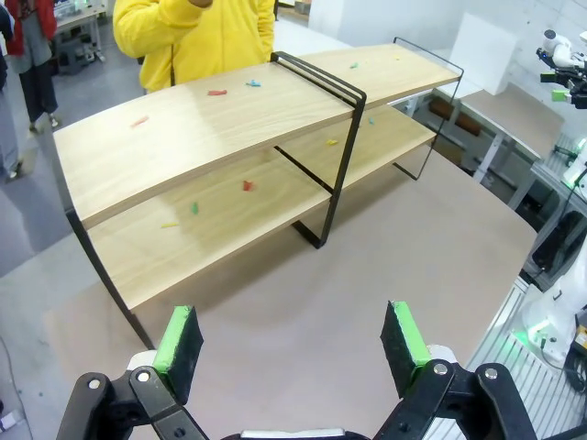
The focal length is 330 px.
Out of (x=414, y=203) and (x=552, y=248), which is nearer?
(x=414, y=203)

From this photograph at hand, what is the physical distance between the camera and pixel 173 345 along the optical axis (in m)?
0.108

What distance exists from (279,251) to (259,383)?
0.926 feet

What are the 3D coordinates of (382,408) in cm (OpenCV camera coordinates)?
(14.4, 30.3, 51.3)

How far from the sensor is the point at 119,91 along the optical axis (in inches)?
101.84

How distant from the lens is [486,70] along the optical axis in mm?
1639

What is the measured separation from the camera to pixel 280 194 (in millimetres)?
575

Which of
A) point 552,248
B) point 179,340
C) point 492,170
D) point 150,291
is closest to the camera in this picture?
point 179,340

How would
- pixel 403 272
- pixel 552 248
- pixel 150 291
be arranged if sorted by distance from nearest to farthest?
pixel 150 291, pixel 403 272, pixel 552 248

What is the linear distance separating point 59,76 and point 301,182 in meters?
4.001

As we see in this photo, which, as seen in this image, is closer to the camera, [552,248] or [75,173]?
[75,173]

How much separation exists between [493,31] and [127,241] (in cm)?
212.4

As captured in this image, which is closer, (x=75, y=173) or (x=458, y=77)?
(x=75, y=173)

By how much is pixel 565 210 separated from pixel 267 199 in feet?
5.666

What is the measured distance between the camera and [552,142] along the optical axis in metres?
1.477

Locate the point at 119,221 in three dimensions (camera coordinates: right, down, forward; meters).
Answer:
(-0.296, -0.023, 0.490)

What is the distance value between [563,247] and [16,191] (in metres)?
3.625

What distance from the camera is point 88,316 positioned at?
21.38 inches

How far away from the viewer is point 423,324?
24.62 inches

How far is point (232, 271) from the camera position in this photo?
0.657m

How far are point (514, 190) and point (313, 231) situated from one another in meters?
2.246

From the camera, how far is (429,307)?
0.652 meters

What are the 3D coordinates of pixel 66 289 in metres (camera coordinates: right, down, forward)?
(-1.150, 0.267, 1.339)
